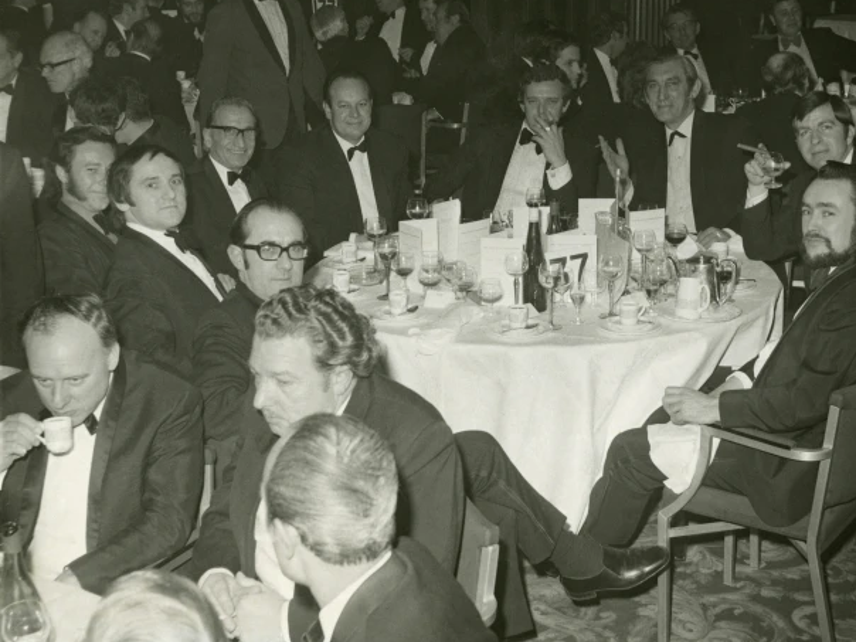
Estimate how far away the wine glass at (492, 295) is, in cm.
367.0
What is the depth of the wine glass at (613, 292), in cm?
372.1
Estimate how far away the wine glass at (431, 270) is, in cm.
382.2
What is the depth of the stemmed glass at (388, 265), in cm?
401.2
